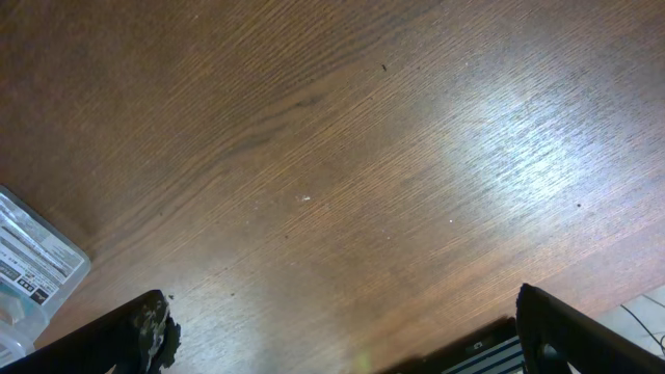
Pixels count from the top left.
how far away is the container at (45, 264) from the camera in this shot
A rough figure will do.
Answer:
Estimated at 27 centimetres.
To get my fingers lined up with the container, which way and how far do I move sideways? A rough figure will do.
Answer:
Maybe 23 centimetres left.
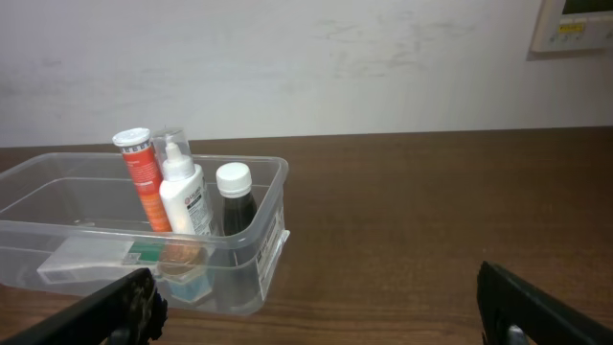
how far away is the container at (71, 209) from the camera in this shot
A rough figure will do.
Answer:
Estimated at 41 centimetres.
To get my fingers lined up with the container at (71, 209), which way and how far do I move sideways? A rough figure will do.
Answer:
Maybe 31 centimetres left.
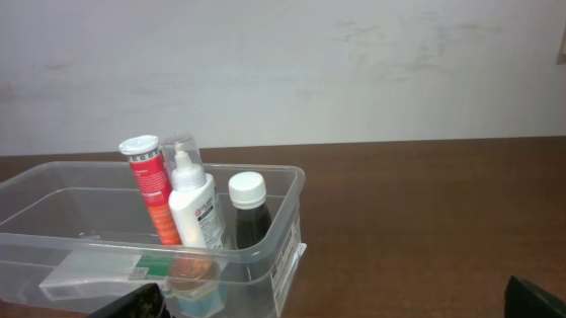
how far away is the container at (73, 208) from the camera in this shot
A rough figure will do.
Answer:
Estimated at 40 centimetres.
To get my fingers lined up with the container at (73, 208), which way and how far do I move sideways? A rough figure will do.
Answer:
Maybe 31 centimetres left.
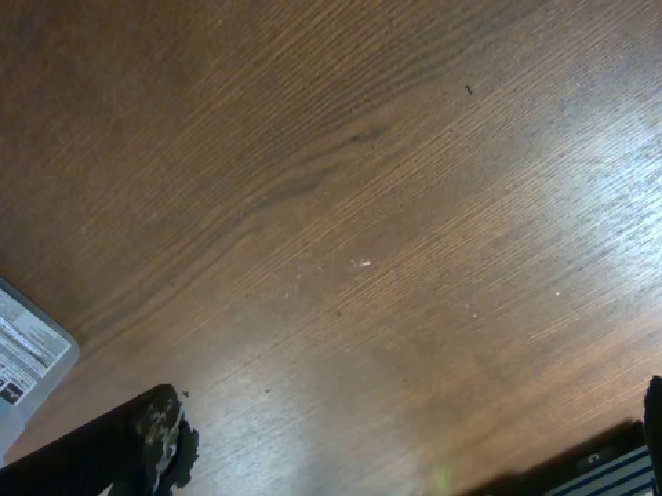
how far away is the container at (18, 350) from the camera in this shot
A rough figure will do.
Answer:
Estimated at 27 centimetres.
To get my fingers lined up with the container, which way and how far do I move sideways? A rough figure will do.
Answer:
Maybe 23 centimetres left.
